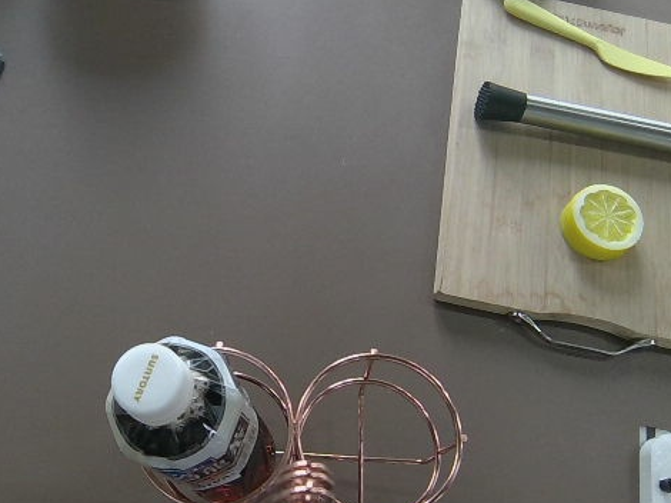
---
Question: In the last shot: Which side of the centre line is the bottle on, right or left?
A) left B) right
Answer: A

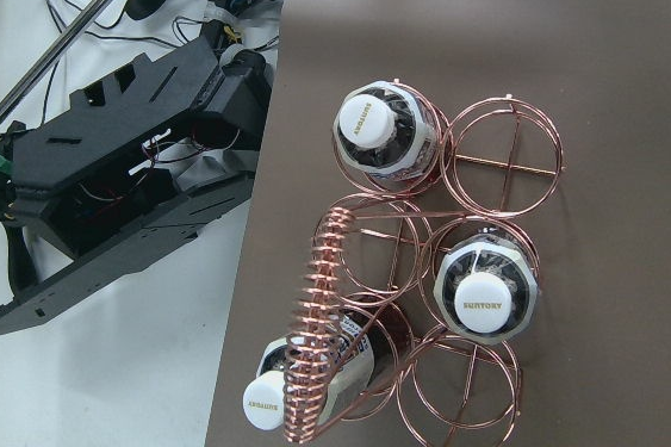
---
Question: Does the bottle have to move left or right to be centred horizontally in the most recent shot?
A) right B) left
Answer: B

